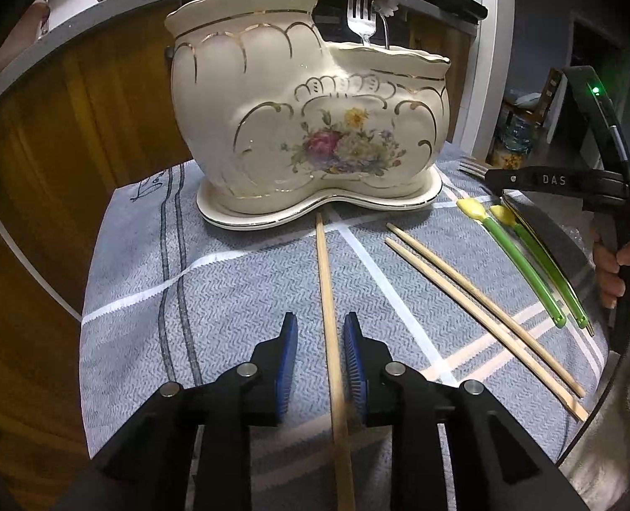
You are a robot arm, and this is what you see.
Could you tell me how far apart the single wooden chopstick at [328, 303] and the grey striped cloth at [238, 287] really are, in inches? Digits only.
2.1
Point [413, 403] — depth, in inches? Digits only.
2.4
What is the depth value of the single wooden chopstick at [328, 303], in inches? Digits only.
5.4
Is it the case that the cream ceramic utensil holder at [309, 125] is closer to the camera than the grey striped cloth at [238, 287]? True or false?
True
